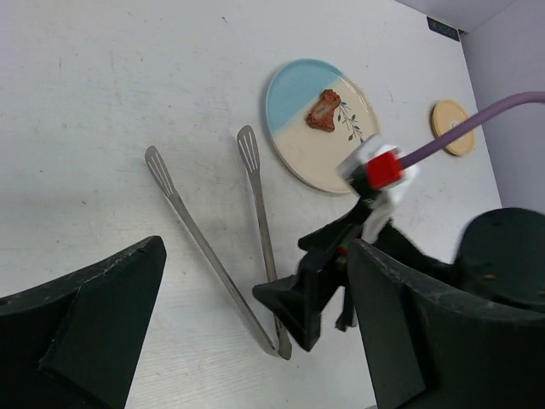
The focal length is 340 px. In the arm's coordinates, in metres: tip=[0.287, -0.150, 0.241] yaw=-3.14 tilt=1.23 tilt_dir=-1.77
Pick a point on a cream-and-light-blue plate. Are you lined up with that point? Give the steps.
Cream-and-light-blue plate: pixel (312, 152)
Spot straight below the gripper: (152, 280)
Error right in the picture: about 0.196 m
Error up in the picture: about 0.183 m
Picture right, in the arm's axes = (cos(yaw), sin(yaw)) = (cos(-3.14), sin(-3.14)) = (-1.000, -0.002)
Picture up, in the arm's axes = (-sin(yaw), cos(yaw)) = (0.002, -1.000)
Move = error right * picture right + error up * picture up = 0.196 * (-1.000, -0.002) + 0.183 * (0.002, -1.000) = (-0.196, -0.183) m
Goal = tip + move = (0.287, -0.150) + (-0.196, -0.183) = (0.091, -0.333) m
Distance to move = sqrt((-0.196)^2 + (-0.183)^2) = 0.268 m
Lined up (within 0.02 m)? 0.268 >= 0.02, so no
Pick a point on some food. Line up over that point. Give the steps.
Food: pixel (320, 115)
Spot straight below the gripper: (152, 280)
Error right in the picture: about 0.203 m
Error up in the picture: about 0.239 m
Picture right, in the arm's axes = (cos(yaw), sin(yaw)) = (cos(-3.14), sin(-3.14)) = (-1.000, -0.002)
Picture up, in the arm's axes = (-sin(yaw), cos(yaw)) = (0.002, -1.000)
Move = error right * picture right + error up * picture up = 0.203 * (-1.000, -0.002) + 0.239 * (0.002, -1.000) = (-0.203, -0.239) m
Goal = tip + move = (0.287, -0.150) + (-0.203, -0.239) = (0.084, -0.389) m
Distance to move = sqrt((-0.203)^2 + (-0.239)^2) = 0.314 m
Lined up before moving (within 0.02 m)? 0.314 >= 0.02, so no
